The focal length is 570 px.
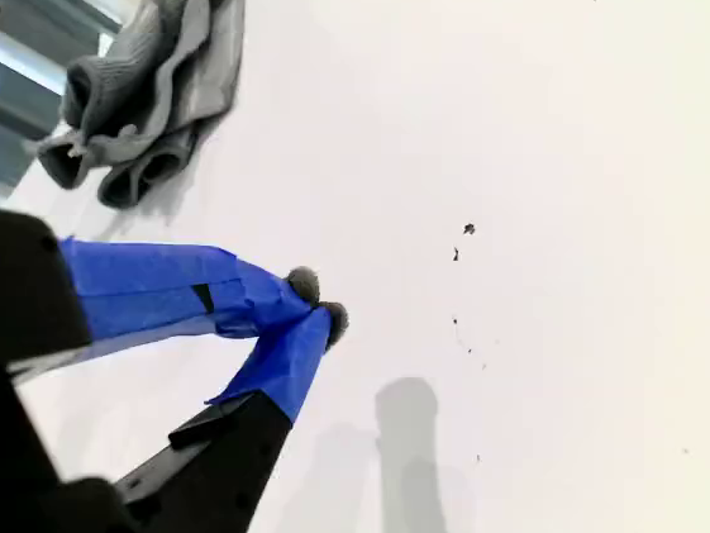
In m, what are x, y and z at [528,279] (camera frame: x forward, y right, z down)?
(0.159, 0.048, 0.004)

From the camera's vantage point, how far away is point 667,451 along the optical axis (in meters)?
0.118

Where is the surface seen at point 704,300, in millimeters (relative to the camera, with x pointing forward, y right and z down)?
(125, 77, 7)

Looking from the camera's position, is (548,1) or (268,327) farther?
(548,1)

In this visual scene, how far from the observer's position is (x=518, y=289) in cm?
16.0

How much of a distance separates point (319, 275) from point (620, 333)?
12.1cm

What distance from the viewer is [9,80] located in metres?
2.140

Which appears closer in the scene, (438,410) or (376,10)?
(438,410)

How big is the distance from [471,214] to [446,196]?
0.049 ft

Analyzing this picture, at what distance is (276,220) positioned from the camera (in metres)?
0.266

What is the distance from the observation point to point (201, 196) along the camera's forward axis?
0.336 m

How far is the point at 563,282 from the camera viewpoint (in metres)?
0.150

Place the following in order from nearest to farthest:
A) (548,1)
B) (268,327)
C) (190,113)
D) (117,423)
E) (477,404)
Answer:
(268,327)
(477,404)
(548,1)
(117,423)
(190,113)

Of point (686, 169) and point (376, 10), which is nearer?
point (686, 169)

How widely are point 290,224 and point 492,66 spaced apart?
10.8cm

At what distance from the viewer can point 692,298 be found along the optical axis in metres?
0.127

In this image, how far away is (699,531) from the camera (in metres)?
0.109

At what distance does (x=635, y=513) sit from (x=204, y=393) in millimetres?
174

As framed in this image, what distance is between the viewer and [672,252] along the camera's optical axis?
134mm

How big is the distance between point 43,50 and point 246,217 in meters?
2.319

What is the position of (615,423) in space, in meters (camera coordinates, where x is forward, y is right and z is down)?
(0.128, 0.058, 0.035)

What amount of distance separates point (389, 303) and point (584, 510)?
8.8 cm

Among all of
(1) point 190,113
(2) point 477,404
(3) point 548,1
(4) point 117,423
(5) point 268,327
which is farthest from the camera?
(1) point 190,113
